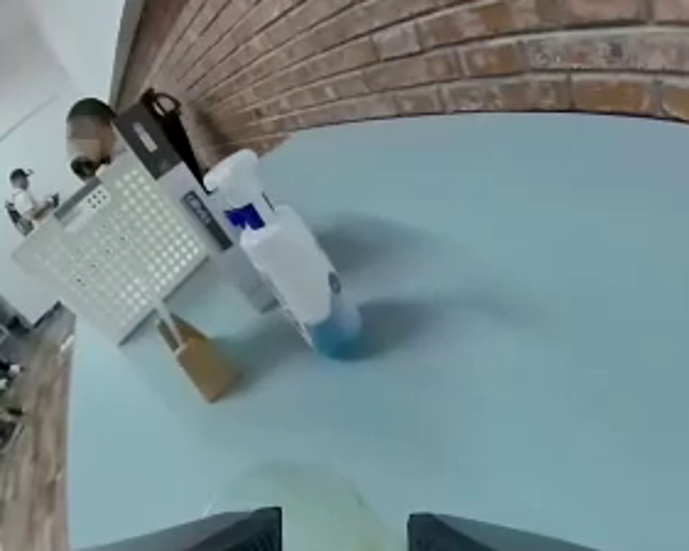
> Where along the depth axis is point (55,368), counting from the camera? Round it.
9 ft.
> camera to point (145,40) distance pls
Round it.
5 ft.
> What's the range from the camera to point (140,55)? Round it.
6 ft.
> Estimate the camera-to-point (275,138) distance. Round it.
4 ft.
